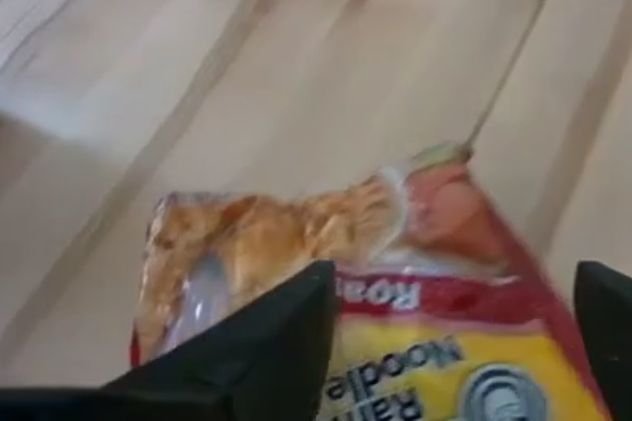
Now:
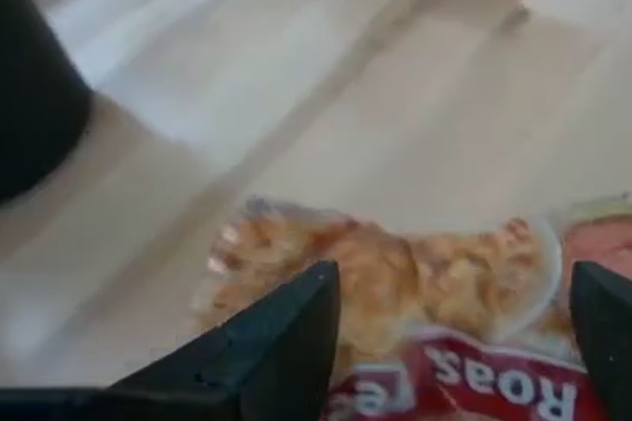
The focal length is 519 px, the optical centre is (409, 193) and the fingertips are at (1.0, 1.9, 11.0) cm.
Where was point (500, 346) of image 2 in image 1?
[367, 268]
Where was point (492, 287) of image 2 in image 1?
[357, 229]
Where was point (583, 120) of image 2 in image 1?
[424, 80]
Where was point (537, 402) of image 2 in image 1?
[393, 299]
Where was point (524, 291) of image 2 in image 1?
[382, 226]
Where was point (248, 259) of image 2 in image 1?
[177, 239]
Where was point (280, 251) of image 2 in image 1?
[200, 229]
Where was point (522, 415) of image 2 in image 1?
[383, 309]
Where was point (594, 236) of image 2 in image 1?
[427, 178]
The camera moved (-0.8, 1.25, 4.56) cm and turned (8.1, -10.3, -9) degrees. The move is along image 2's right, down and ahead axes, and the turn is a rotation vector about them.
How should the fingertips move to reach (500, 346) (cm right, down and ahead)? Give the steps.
Same point in image 1: (367, 268)
Lens distortion: small
With the camera's turn undone = (367, 268) rotated by (-8.1, 10.3, 9) degrees = (443, 344)
Shift in x = 443 - 500 = -57 px
Pixels from centre = 443 - 409 = 34 px
Depth = (focal length · move right - pixels from centre · move ahead) / shift = (519 · (-0.8) - 34 · 4.56) / (-57) = (-415.2 - 155.04) / (-57) = -570.24 / (-57) = 10.0 cm
Right of the camera = (x - centre x) · depth / focal length = (500 - 409) · 10.0 / 519 = 1.8 cm
Down from the camera = (y - centre y) · depth / focal length = (346 - 193) · 10.0 / 519 = 2.9 cm
From the fingertips = (right, down, depth) - fingertips = (1.8, 2.9, 10.0) - (1.0, 1.9, 11.0) = (0.8, 1.0, -1.0) cm
Would the fingertips close on that exact spot? yes
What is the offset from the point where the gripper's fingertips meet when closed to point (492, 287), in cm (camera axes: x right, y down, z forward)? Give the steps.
Same point in image 1: (357, 229)
Lens distortion: small
With the camera's turn undone = (357, 229) rotated by (-8.1, 10.3, 9) degrees = (439, 302)
Shift in x = 439 - 492 = -53 px
Pixels from centre = 439 - 409 = 30 px
Depth = (focal length · move right - pixels from centre · move ahead) / shift = (519 · (-0.8) - 30 · 4.56) / (-53) = (-415.2 - 136.8) / (-53) = -552 / (-53) = 10.4 cm
Right of the camera = (x - centre x) · depth / focal length = (492 - 409) · 10.4 / 519 = 1.7 cm
Down from the camera = (y - centre y) · depth / focal length = (287 - 193) · 10.4 / 519 = 1.9 cm
From the fingertips = (right, down, depth) - fingertips = (1.7, 1.9, 10.4) - (1.0, 1.9, 11.0) = (0.7, 0.0, -0.6) cm
Would the fingertips close on that exact spot? yes
